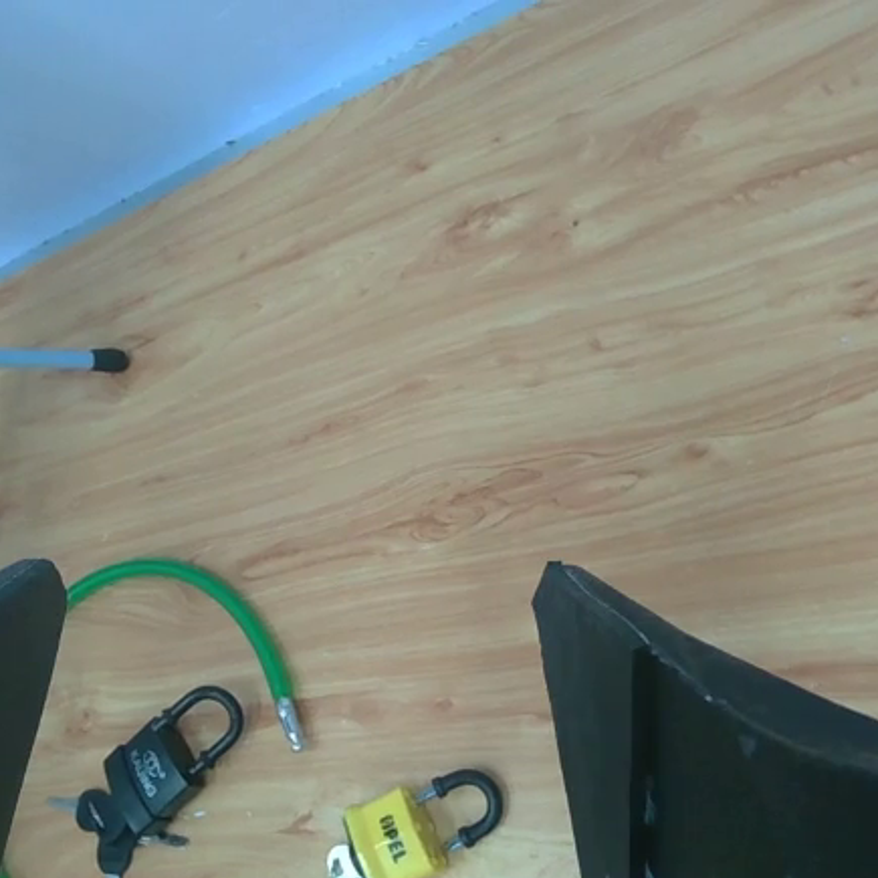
Prompt: Relative to where the hand is now, is the padlock at (392, 856) left or right?
Response: Right.

Prompt: would 2.7 centimetres of forward travel leave the gripper short of the padlock at (392, 856)
Response: Yes.

